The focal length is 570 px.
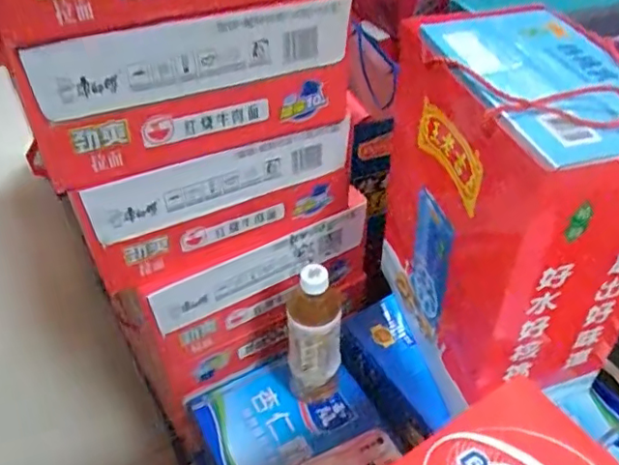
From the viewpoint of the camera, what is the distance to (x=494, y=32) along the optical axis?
0.536 metres

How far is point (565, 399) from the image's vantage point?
652 mm

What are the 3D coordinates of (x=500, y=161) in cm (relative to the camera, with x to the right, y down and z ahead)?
(15.7, -5.8, 45.6)

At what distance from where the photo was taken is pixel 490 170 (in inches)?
18.63

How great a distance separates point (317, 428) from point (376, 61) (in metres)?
0.573

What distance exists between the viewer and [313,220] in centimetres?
69.2

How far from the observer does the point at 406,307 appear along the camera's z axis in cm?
74.8

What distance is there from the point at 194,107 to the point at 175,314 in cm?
25.6

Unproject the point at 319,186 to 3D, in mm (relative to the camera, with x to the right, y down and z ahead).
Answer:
(12, -55, 664)

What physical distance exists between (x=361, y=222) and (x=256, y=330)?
0.647 ft

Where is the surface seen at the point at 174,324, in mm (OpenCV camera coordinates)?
(-156, 106, 670)

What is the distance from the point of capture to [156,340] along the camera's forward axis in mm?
690

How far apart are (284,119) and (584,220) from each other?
0.306 m

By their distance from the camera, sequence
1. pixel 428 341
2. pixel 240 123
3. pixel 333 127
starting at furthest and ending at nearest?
pixel 428 341
pixel 333 127
pixel 240 123

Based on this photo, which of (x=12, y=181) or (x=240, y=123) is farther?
(x=12, y=181)

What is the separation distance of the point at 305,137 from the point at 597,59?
11.65 inches

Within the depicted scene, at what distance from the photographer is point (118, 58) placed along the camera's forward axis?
1.495ft

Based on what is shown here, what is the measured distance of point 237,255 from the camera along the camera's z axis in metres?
0.660

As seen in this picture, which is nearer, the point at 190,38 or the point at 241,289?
the point at 190,38

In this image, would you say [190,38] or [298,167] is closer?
[190,38]

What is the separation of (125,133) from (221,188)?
4.95 inches

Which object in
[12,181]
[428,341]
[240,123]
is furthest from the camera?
[12,181]

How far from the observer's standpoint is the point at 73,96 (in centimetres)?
46.4
